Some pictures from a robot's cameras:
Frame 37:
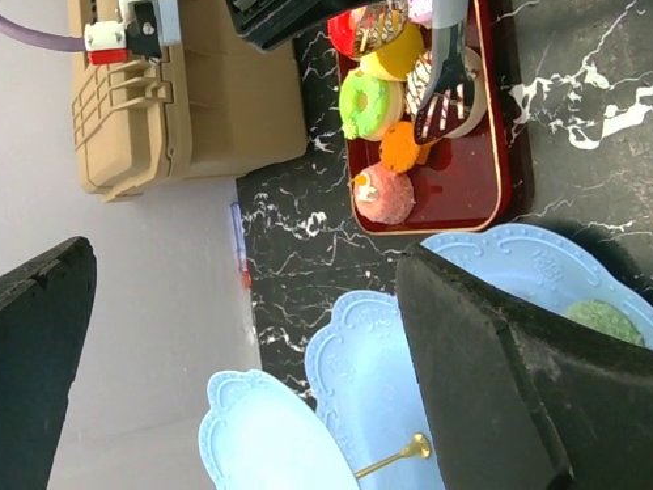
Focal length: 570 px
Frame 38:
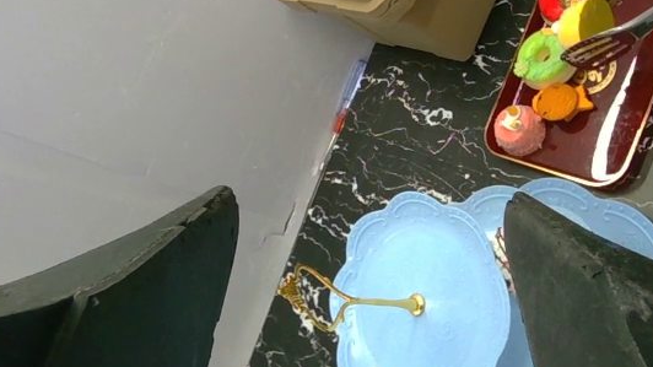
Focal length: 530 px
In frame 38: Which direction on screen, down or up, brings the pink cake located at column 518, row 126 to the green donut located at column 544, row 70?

up

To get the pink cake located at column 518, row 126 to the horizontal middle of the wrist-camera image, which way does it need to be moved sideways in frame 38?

left

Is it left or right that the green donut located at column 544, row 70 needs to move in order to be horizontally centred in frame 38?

left

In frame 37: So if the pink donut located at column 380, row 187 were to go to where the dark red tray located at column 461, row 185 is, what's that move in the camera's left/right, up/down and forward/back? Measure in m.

right by 0.054, up by 0.003, back by 0.043

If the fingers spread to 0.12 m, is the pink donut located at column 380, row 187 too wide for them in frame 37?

no

